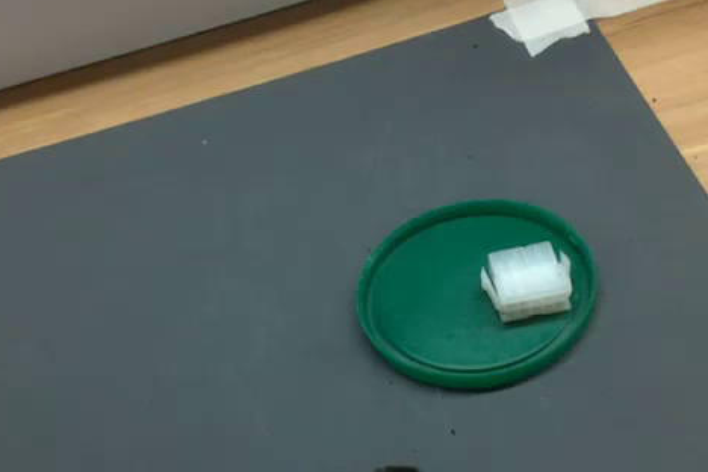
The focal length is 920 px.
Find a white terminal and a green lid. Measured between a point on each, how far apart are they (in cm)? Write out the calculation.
White terminal: pixel (528, 282), depth ≈ 31.7 cm
Green lid: pixel (421, 307), depth ≈ 33.5 cm
Difference in the image plane ≈ 3.6 cm
Depth difference = 33.5 - 31.7 = 1.8 cm
Total distance = √(difference in the image plane² + depth difference²) = √(3.6² + 1.8²) = 4.0 cm
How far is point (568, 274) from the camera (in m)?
0.321
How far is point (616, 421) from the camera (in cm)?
28.7
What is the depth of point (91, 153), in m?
0.466
